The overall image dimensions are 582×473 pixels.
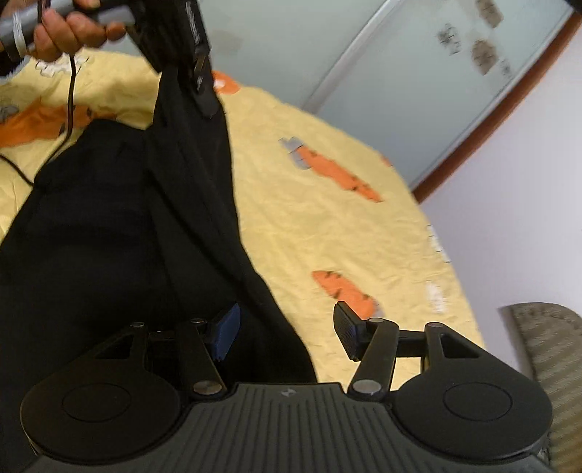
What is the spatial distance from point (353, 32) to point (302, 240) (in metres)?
0.707

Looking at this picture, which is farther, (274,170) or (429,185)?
(429,185)

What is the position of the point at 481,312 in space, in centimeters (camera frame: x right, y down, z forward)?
(85.0, 30.2, 95.8)

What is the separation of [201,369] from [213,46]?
788 mm

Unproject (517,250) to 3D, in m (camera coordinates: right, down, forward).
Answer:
(0.975, 0.025, 0.858)

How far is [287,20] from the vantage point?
0.555 metres

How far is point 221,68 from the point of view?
64.2 centimetres

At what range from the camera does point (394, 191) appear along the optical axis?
576mm

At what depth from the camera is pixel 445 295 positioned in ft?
1.474

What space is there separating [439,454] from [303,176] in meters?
0.389

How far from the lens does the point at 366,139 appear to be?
1018 mm

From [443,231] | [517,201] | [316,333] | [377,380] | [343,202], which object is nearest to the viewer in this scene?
[377,380]

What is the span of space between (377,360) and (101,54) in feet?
1.887

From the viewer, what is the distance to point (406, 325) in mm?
336

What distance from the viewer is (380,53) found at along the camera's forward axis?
690 millimetres

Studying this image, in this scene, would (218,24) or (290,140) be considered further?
(218,24)

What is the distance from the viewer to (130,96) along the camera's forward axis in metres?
0.291
